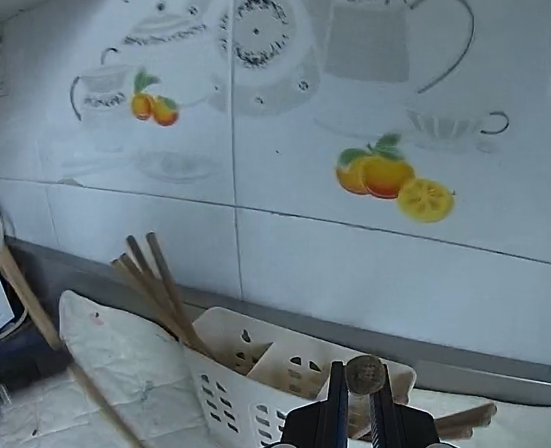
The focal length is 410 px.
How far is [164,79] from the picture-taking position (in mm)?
375

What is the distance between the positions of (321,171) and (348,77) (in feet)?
0.275

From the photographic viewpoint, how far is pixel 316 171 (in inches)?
13.65

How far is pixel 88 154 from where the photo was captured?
46.1 centimetres

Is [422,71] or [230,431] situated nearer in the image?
[422,71]

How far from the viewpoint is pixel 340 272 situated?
375 mm

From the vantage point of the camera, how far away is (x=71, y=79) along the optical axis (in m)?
0.429

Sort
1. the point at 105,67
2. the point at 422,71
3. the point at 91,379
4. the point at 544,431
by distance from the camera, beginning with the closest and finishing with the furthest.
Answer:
the point at 422,71, the point at 544,431, the point at 105,67, the point at 91,379

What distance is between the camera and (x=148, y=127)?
406 mm

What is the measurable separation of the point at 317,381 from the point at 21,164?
1.730 feet

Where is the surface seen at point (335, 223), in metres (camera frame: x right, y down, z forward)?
(0.052, -0.001, 0.358)

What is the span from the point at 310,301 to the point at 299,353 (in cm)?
6.7

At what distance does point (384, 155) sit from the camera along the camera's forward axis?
0.316 m

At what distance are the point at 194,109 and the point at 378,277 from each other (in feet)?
0.761

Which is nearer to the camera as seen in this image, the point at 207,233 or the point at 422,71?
the point at 422,71

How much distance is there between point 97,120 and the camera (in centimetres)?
43.4

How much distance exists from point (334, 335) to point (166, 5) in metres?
0.361

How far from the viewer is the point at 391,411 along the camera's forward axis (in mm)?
87

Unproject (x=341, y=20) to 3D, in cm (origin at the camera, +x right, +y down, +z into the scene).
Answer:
(4.4, -15.9, 28.9)

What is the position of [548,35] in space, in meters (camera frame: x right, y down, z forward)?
(0.185, -0.144, 0.224)

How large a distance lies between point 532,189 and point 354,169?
0.144 metres

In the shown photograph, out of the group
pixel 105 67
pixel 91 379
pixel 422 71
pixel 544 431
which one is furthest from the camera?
pixel 91 379

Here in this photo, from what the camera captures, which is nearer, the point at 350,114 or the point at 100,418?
the point at 350,114
